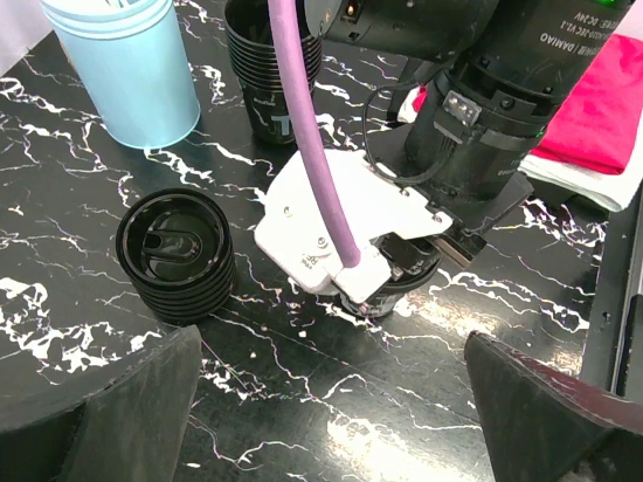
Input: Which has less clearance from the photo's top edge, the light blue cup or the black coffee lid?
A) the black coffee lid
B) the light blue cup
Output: B) the light blue cup
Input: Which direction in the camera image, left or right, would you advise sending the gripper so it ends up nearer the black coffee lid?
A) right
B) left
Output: B) left
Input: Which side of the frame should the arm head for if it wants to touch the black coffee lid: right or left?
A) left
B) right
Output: A) left
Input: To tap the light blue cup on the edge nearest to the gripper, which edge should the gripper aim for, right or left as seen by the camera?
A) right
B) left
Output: A) right
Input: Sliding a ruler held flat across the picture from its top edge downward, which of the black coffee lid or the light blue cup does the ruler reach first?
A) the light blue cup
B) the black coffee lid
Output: A) the light blue cup
